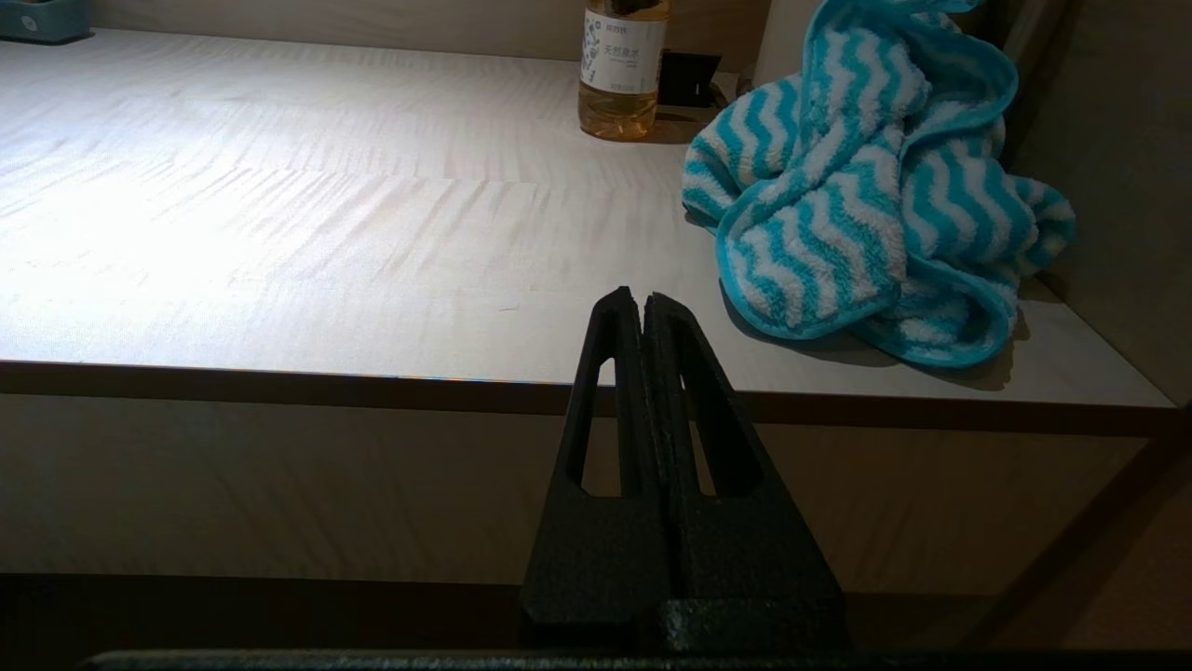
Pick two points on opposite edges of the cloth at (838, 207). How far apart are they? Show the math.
True span ≈ 16.5 cm
Endpoints: (718, 256), (1003, 141)
Span in the image = √((1003 − 718)² + (256 − 141)²) = 307 px
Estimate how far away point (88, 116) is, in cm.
46.0
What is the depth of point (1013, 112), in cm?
38.9
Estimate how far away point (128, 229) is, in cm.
34.1
